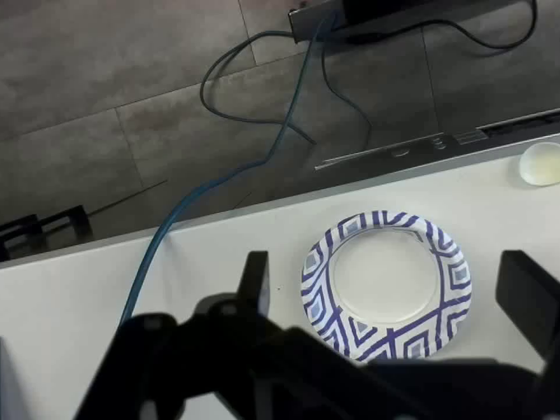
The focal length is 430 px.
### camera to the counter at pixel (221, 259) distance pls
446 mm

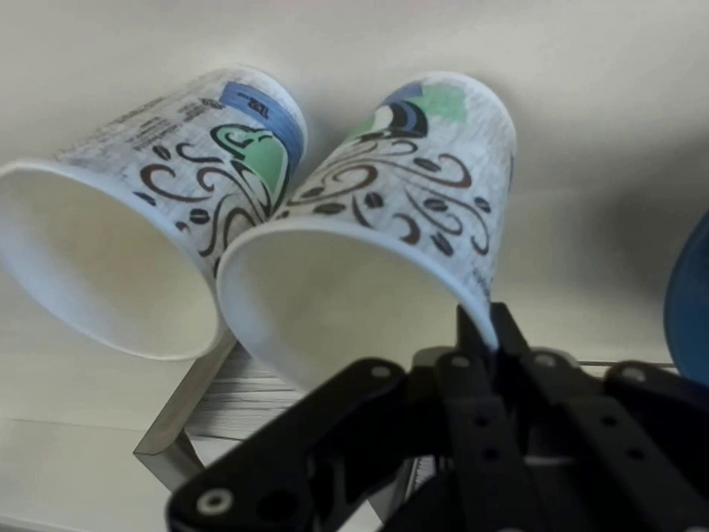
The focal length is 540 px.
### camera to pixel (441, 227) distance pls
146 mm

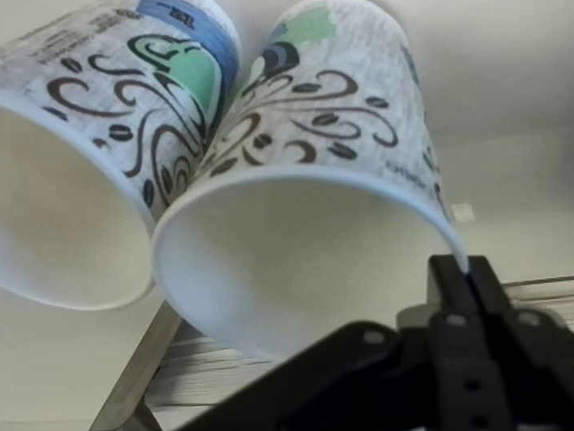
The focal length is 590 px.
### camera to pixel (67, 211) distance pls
230 mm

